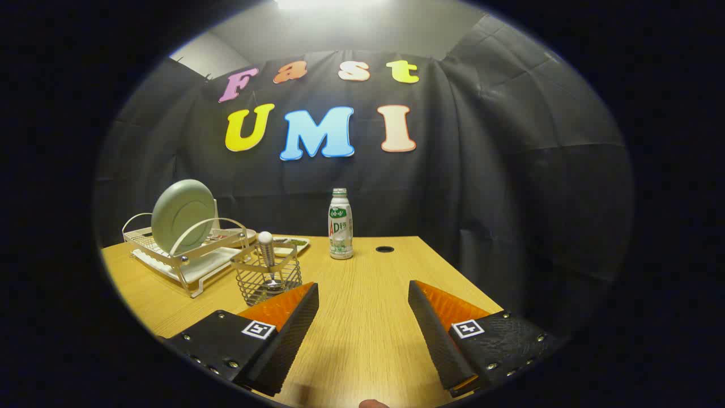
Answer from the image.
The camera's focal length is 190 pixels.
* **nearer of the desk seen at 362,317 and the white bottle seen at 341,224:** the desk
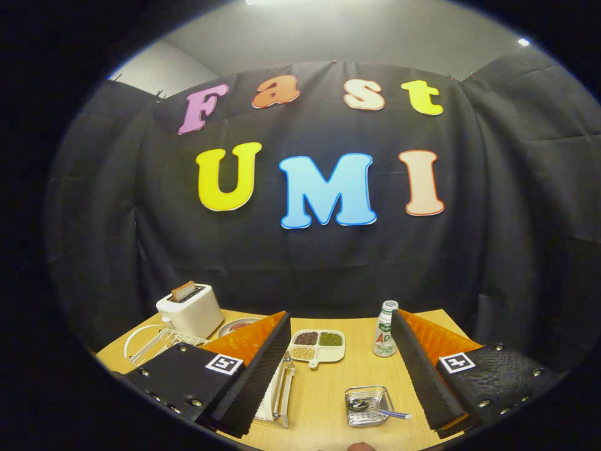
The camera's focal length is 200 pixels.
* **nearer of the white divided tray seen at 318,346 and pixel 236,246:** the white divided tray seen at 318,346
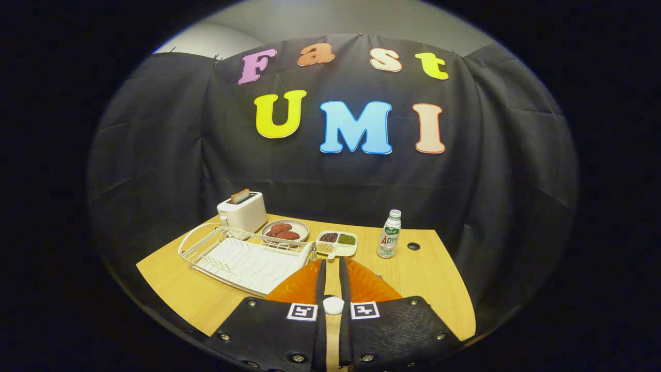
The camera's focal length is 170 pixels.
* **nearer of the small white bottle seen at 389,235 and the orange ridged plate seen at 375,289:** the orange ridged plate
